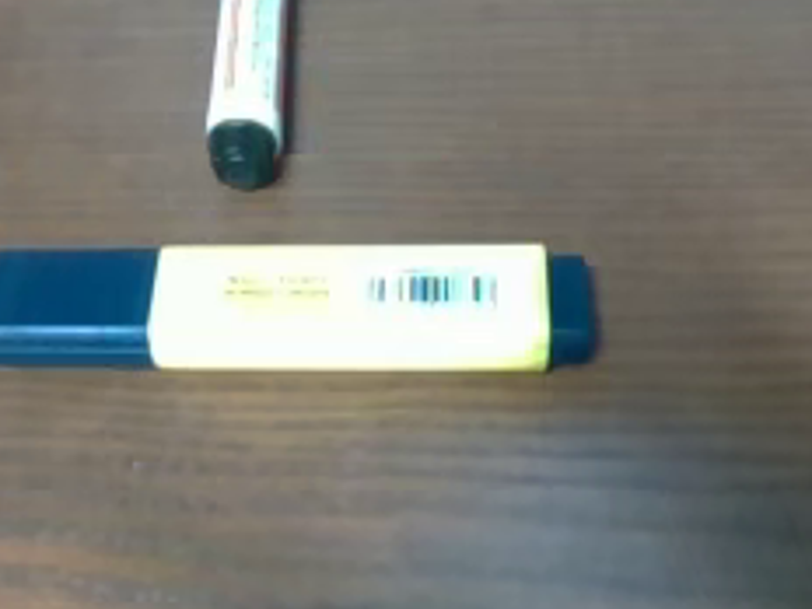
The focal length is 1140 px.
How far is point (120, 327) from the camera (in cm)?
21.3
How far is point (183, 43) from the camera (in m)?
0.273
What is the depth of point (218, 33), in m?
0.274
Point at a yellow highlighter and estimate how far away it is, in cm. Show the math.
Location: (148, 306)
Edge pixels: (285, 246), (285, 369)
Span in pixels = 369 - 246 = 123 px
Physical span ≈ 2.4 cm
Depth = focal length * physical span / span in pixels = 1140 * 2.4 / 123 = 22.2 cm
